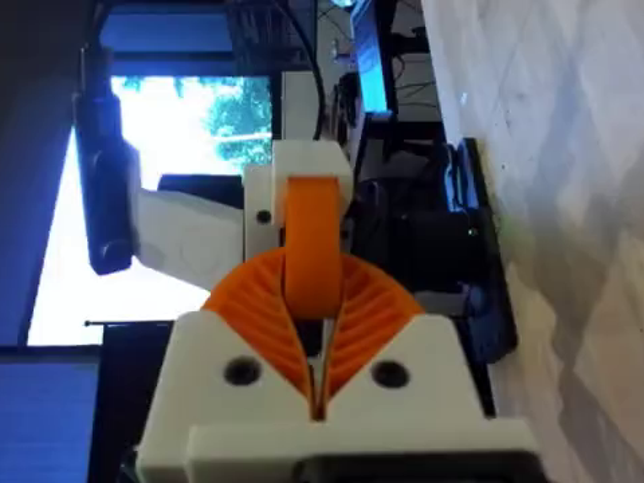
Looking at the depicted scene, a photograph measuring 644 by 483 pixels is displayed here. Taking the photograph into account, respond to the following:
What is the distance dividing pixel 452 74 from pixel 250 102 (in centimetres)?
280.3

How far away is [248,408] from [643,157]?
0.230m

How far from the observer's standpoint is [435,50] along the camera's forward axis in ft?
1.887

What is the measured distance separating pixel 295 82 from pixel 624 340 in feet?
9.389

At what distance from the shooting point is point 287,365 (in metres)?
0.119

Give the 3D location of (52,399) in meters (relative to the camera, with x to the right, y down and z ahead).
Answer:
(-1.167, 0.685, 2.089)

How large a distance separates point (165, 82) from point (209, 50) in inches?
14.24

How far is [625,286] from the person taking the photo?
0.834ft

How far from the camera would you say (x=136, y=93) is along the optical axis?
3132mm

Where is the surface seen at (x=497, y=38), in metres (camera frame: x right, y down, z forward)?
(0.142, -0.166, 0.403)

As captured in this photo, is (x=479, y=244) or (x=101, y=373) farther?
(x=101, y=373)

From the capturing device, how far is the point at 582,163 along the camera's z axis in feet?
0.948

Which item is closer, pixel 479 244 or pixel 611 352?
pixel 611 352

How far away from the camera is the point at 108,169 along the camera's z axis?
11.89 inches

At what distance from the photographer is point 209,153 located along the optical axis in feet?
10.172

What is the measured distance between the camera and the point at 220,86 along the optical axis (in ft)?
10.380

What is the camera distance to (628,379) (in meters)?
0.254

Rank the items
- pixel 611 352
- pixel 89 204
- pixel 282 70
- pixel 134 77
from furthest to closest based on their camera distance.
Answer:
pixel 134 77
pixel 282 70
pixel 89 204
pixel 611 352

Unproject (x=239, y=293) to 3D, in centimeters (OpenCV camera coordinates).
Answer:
(-2.4, 1.5, 14.2)

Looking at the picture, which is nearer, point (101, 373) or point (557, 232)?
point (557, 232)

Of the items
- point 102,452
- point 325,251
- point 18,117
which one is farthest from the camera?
point 18,117

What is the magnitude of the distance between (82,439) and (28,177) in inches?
54.39

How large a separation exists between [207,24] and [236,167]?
929mm
